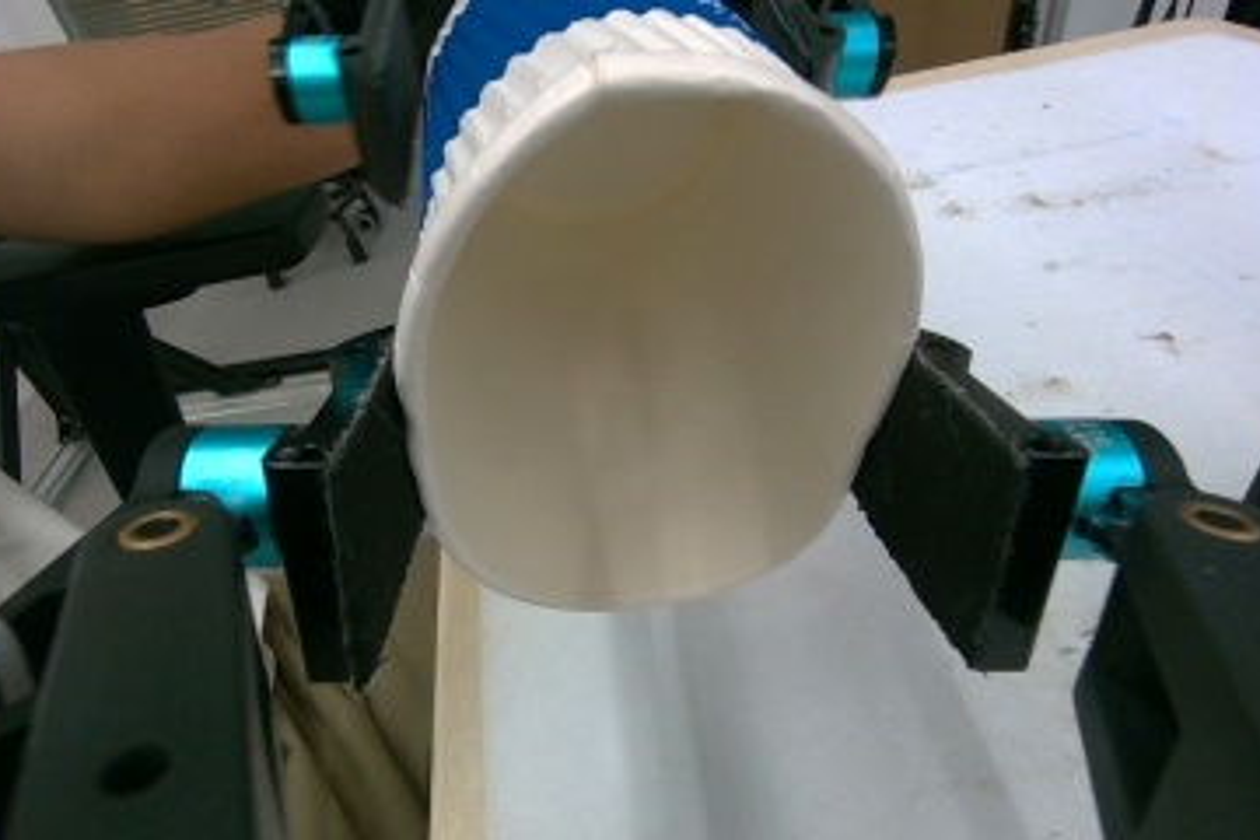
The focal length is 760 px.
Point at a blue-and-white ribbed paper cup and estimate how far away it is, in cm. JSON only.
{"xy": [659, 306], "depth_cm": 12.8}
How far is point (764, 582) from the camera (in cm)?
22.5
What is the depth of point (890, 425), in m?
0.101
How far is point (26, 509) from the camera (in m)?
0.311
